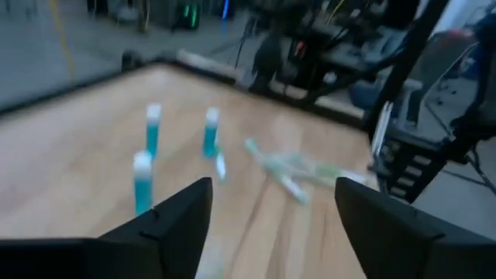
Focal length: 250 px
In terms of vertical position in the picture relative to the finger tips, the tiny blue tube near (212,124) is further up.
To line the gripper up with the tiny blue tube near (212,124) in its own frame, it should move 81 mm to the left and 73 mm down.
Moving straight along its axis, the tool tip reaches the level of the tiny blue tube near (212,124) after 352 mm.
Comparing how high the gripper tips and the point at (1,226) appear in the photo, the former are higher.
